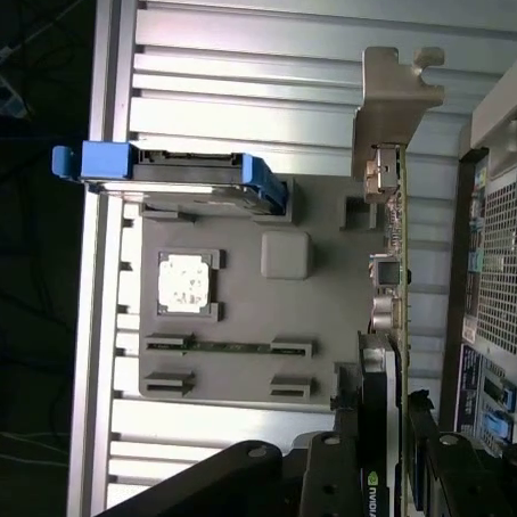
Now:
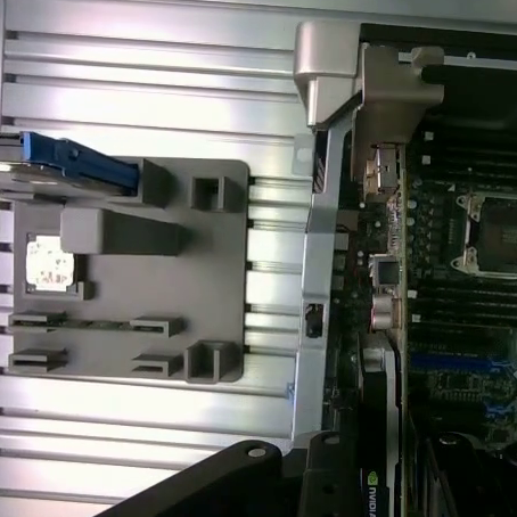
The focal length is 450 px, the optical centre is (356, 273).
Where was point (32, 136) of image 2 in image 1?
[252, 158]
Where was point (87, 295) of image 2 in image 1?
[219, 317]
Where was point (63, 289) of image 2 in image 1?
[196, 311]
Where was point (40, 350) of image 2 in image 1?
[167, 373]
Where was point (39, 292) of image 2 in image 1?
[171, 313]
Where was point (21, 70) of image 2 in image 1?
[146, 84]
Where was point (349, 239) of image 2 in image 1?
hidden
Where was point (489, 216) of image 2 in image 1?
out of view
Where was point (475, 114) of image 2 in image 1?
out of view
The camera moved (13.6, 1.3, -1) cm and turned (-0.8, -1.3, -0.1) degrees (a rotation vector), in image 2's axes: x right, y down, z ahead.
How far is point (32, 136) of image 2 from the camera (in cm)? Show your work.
Match in image 1: (252, 158)
Lens distortion: small
Corrected for the turn = (252, 158) rotated by (0.8, 1.3, 0.1) degrees = (263, 152)
Parallax in x = 263 − 32 = 231 px
Pixels from centre = 263 − 356 = -93 px
Depth = (focal length × move right − pixels from centre × move ahead) ÷ parallax = (450 × 13.6 − (-93) × (-1)) ÷ 231 = (6120 − 93) ÷ 231 = 6027 ÷ 231 = 26.1 cm
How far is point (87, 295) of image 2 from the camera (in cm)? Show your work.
Match in image 1: (219, 317)
Lens distortion: small
Corrected for the turn = (219, 317) rotated by (0.8, 1.3, 0.1) degrees = (230, 310)
Parallax in x = 230 − 87 = 143 px
Pixels from centre = 230 − 356 = -126 px
Depth = (focal length × move right − pixels from centre × move ahead) ÷ parallax = (450 × 13.6 − (-126) × (-1)) ÷ 143 = (6120 − 126) ÷ 143 = 5994 ÷ 143 = 41.9 cm
